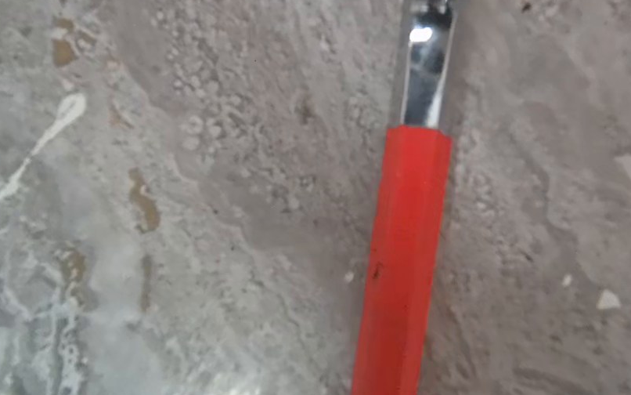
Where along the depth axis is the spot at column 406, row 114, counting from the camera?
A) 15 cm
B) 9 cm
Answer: B
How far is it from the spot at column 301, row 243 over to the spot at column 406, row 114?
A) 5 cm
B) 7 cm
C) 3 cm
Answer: C
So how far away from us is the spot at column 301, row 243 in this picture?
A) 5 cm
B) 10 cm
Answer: B
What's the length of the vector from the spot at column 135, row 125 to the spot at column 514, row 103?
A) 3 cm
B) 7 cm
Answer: B
